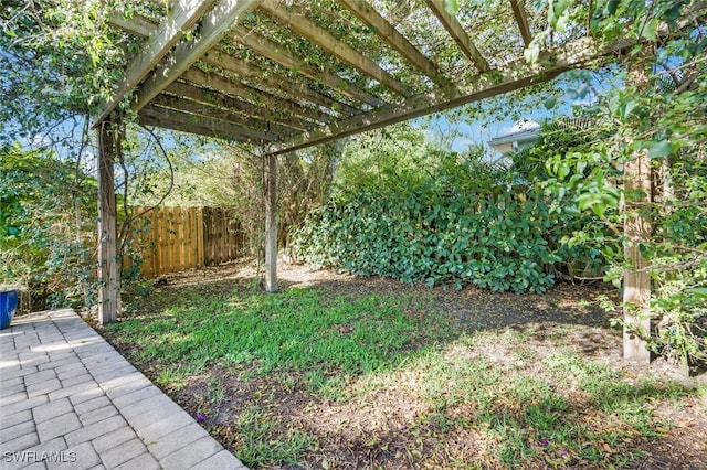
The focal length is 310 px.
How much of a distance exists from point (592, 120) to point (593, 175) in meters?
1.47

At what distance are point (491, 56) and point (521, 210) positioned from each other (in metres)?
2.05

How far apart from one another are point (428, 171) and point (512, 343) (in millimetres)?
2965

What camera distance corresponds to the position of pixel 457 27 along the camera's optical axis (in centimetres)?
229

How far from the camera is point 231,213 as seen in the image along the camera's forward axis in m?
7.11

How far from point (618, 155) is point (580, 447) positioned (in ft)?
4.90

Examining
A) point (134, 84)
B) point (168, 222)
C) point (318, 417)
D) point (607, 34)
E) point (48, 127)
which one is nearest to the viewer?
point (607, 34)

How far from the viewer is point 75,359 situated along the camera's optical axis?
2658 mm

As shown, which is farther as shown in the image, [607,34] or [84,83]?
[84,83]

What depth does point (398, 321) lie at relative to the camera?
3.40 m

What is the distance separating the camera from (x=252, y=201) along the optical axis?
201 inches

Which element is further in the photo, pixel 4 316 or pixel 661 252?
pixel 4 316

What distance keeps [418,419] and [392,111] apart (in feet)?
9.79

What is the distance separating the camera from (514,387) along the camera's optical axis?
2.13 m

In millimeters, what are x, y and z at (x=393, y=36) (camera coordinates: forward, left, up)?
(2393, -311, 1529)

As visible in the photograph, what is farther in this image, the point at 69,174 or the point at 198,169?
the point at 198,169

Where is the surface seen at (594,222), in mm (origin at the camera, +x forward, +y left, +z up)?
(2561, -1991, 105)

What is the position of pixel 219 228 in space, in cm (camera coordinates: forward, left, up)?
(718, 310, 14)

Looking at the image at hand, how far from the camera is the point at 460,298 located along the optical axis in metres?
4.20

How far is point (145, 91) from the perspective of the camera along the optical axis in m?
2.85

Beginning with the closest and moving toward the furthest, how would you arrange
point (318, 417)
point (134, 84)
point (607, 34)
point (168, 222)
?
1. point (607, 34)
2. point (318, 417)
3. point (134, 84)
4. point (168, 222)

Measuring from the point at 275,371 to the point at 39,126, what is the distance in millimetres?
3372

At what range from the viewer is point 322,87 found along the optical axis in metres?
3.40
